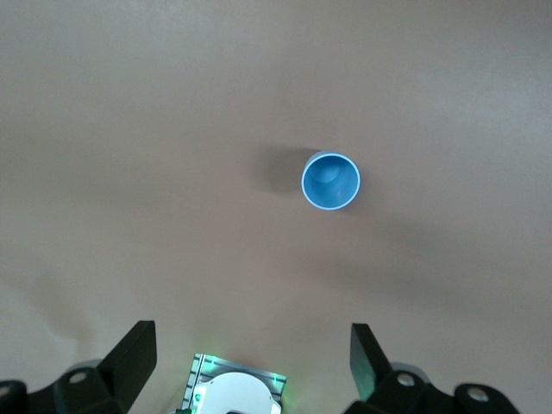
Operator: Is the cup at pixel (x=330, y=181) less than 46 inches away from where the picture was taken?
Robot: Yes.
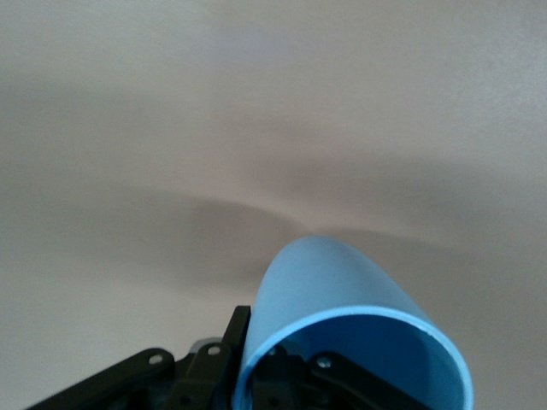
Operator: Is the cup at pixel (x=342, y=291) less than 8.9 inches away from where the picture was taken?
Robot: Yes.
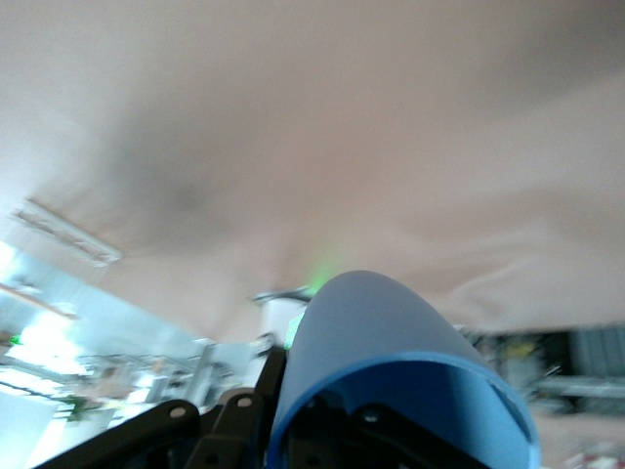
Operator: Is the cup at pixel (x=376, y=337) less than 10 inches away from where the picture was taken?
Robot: Yes.
